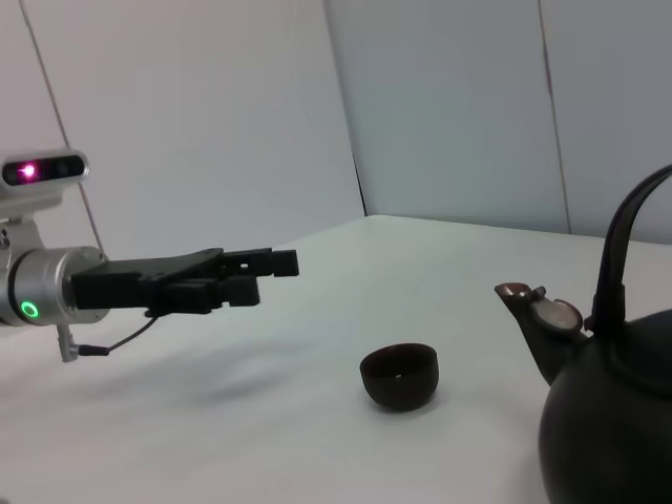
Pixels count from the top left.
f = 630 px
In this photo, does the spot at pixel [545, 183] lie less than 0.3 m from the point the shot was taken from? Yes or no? no
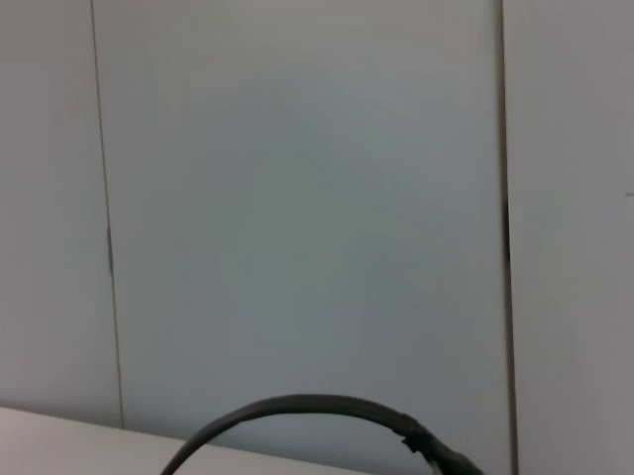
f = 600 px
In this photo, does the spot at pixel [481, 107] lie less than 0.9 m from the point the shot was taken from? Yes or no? yes
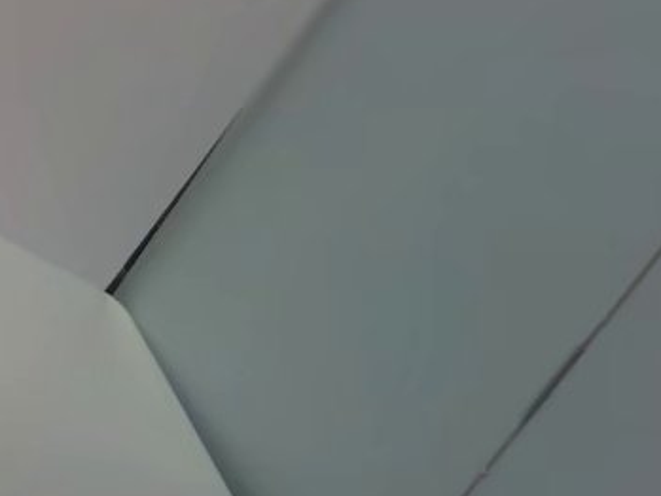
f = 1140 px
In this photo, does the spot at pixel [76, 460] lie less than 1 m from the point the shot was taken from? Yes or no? yes
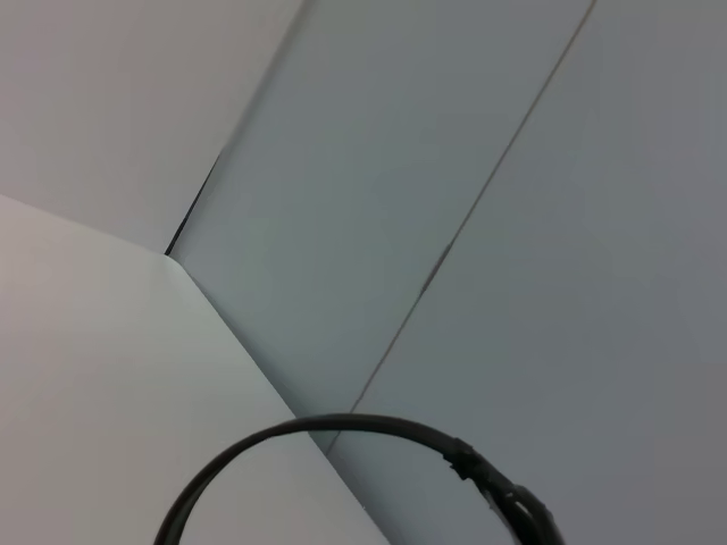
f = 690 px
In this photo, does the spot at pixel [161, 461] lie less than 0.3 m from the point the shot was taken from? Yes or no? no
